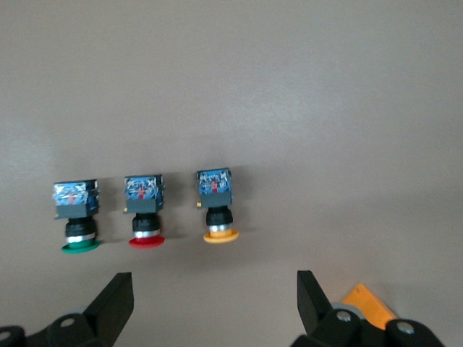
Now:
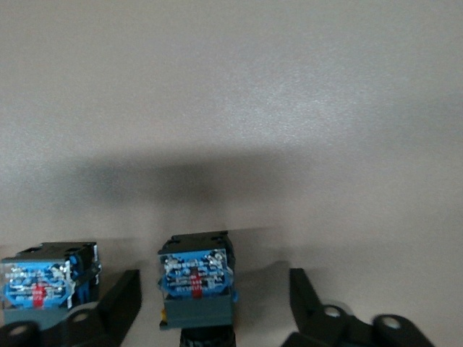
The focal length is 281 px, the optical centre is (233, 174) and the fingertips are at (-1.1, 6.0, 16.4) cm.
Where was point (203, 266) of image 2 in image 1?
[217, 177]
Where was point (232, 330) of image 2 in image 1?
[231, 212]
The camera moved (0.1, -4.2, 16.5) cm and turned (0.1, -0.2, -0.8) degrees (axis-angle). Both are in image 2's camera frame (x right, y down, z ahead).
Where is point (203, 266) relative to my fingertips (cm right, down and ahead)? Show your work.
Same point in image 1: (217, 177)
Lens distortion: small
Corrected for the turn = (217, 177) rotated by (-0.1, 0.2, 0.8) degrees = (218, 177)
Shift in y = 177 − 266 = -89 px
Pixels from centre = 177 − 174 = 3 px
Depth = (focal length × move down − pixels from centre × move ahead) / shift = (281 × (-4.2) − 3 × 16.5) / (-89) = (-1180.2 − 49.5) / (-89) = -1229.7 / (-89) = 13.8 cm
Right of the camera = (x − centre x) × depth / focal length = (203 − 233) × 13.8 / 281 = -1.5 cm
Down from the camera = (y − centre y) × depth / focal length = (266 − 174) × 13.8 / 281 = 4.5 cm
From the fingertips = (right, down, depth) − fingertips = (-1.5, 4.5, 13.8) − (-1.1, 6.0, 16.4) = (-0.4, -1.5, -2.6) cm
Would closing now pinch that exact spot? maybe
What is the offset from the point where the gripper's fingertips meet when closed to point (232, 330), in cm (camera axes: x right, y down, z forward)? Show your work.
Same point in image 1: (231, 212)
Lens distortion: small
Corrected for the turn = (231, 212) rotated by (-0.1, 0.2, 0.8) degrees = (231, 212)
Shift in y = 212 − 330 = -118 px
Pixels from centre = 212 − 174 = 38 px
Depth = (focal length × move down − pixels from centre × move ahead) / shift = (281 × (-4.2) − 38 × 16.5) / (-118) = (-1180.2 − 627) / (-118) = -1807.2 / (-118) = 15.3 cm
Right of the camera = (x − centre x) × depth / focal length = (232 − 233) × 15.3 / 281 = -0.1 cm
Down from the camera = (y − centre y) × depth / focal length = (330 − 174) × 15.3 / 281 = 8.5 cm
From the fingertips = (right, down, depth) − fingertips = (-0.1, 8.5, 15.3) − (-1.1, 6.0, 16.4) = (1.0, 2.5, -1.1) cm
Would closing now pinch that exact spot? no
